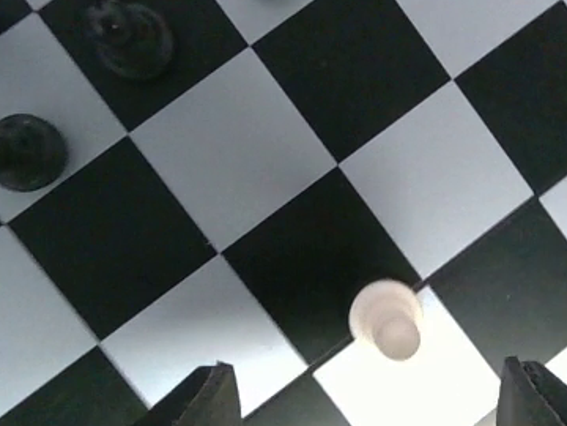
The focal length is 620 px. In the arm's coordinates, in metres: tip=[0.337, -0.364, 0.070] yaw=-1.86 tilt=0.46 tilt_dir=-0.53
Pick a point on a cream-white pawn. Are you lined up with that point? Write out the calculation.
Cream-white pawn: at (386, 314)
Spot straight below the gripper: (351, 339)
Error right in the picture ~ 0.006 m
Error up in the picture ~ 0.007 m
Picture right, in the arm's axes = (cos(yaw), sin(yaw)) = (cos(-1.86), sin(-1.86)) = (-0.285, -0.958)
Picture up, in the arm's axes = (-sin(yaw), cos(yaw)) = (0.958, -0.285)
Move = error right * picture right + error up * picture up = 0.006 * (-0.285, -0.958) + 0.007 * (0.958, -0.285) = (0.005, -0.008) m
Target = tip + move = (0.337, -0.364) + (0.005, -0.008) = (0.342, -0.372) m
Distance to move = sqrt(0.005**2 + (-0.008)**2) = 0.009 m
Lined up (within 0.02 m)? 0.009 < 0.02, so yes
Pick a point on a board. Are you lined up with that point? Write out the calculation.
Board: at (534, 98)
Spot straight below the gripper: (351, 339)
Error right in the picture ~ 0.042 m
Error up in the picture ~ 0.052 m
Picture right, in the arm's axes = (cos(yaw), sin(yaw)) = (cos(-1.86), sin(-1.86)) = (-0.285, -0.958)
Picture up, in the arm's axes = (-sin(yaw), cos(yaw)) = (0.958, -0.285)
Move = error right * picture right + error up * picture up = 0.042 * (-0.285, -0.958) + 0.052 * (0.958, -0.285) = (0.038, -0.055) m
Target = tip + move = (0.337, -0.364) + (0.038, -0.055) = (0.375, -0.419) m
Distance to move = sqrt(0.038**2 + (-0.055)**2) = 0.067 m
Lined up (within 0.02 m)? 0.067 >= 0.02, so no
